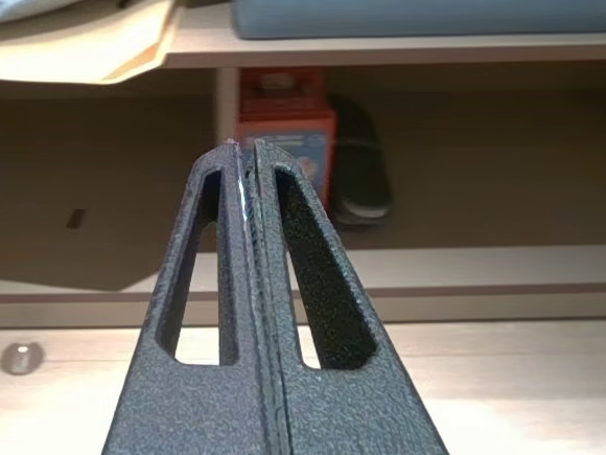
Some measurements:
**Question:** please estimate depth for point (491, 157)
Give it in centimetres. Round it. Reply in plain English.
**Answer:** From the lens, point (491, 157) is about 117 centimetres away.

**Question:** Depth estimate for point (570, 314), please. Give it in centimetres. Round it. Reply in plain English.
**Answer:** The z-distance from the camera to point (570, 314) is 101 centimetres.

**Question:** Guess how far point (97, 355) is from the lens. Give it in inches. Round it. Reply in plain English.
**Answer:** The camera sees point (97, 355) at a depth of 35 inches.

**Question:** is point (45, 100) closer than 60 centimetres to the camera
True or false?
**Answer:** False.

